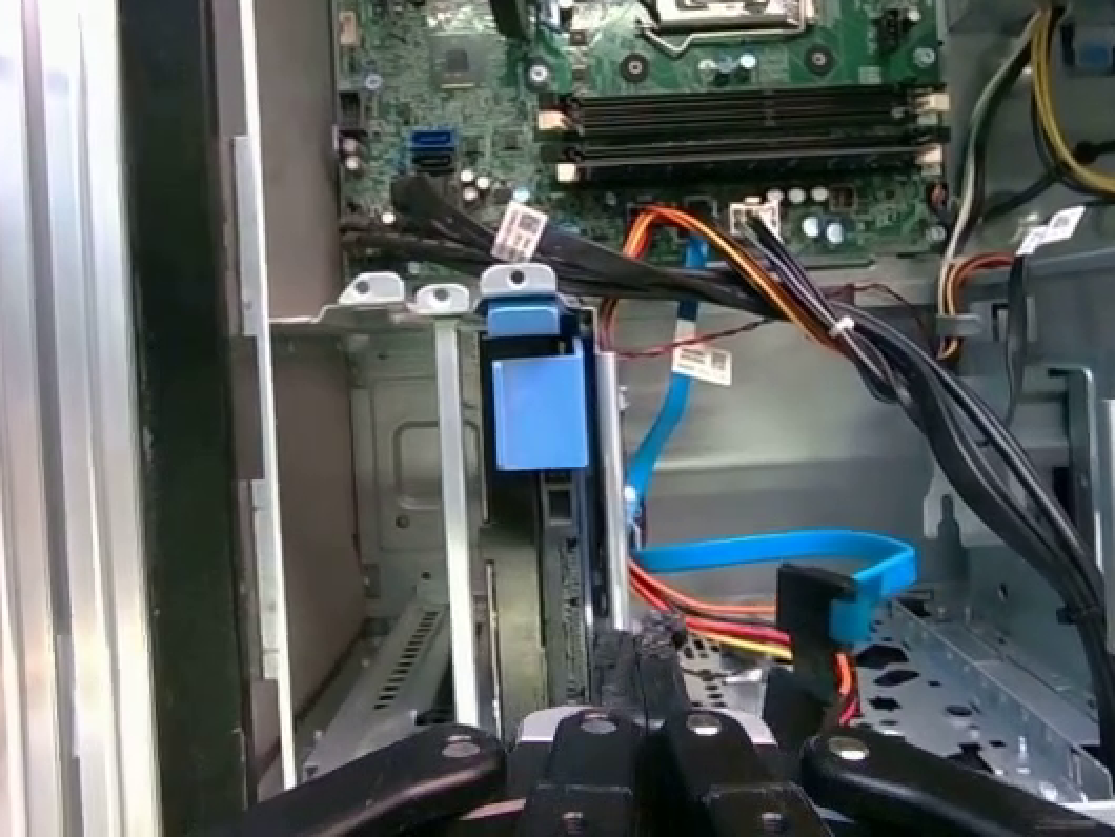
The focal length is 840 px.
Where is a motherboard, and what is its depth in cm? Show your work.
Position in the image: (600, 22)
Opposite edges: (339, 45), (939, 45)
Apparent size = 939 − 339 = 600 px
Actual size ≈ 24.2 cm
Distance = focal length × actual size / apparent size = 840 × 24.2 / 600 = 33.9 cm
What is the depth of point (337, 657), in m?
0.284
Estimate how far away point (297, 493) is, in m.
0.269
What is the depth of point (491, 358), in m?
0.197
